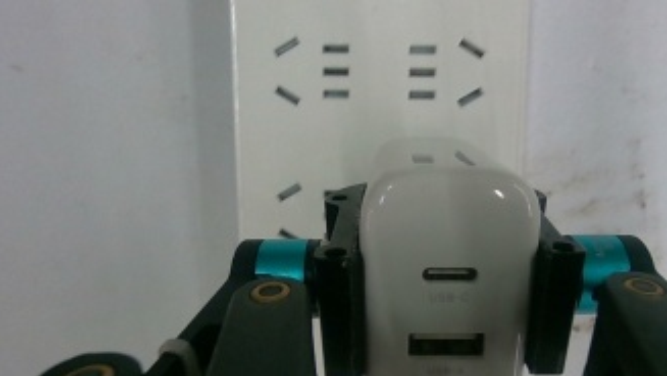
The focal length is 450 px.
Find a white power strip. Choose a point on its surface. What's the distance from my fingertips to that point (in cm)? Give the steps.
Where the fingertips would meet: at (430, 270), depth ≈ 11.2 cm
White power strip: at (370, 72), depth ≈ 12.9 cm
Ahead = object depth - fingertip depth = 12.9 - 11.2 = 1.7 cm
Right of the fingertips ≈ -1.6 cm
Down from the fingertips ≈ -5.7 cm
Total distance = √(ahead² + right² + down²) = √(1.7² + (-1.6)² + (-5.7)²) = 6.2 cm
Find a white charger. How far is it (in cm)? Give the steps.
Position in the image: (451, 211)
Edges: (366, 286), (529, 286)
Span in the image = 529 - 366 = 163 px
True span ≈ 3.0 cm
Distance from the camera = focal length · true span / span in the image = 450 · 3.0 / 163 = 8.3 cm
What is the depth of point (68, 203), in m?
0.165
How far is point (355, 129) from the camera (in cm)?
13.1
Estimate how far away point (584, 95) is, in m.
0.158
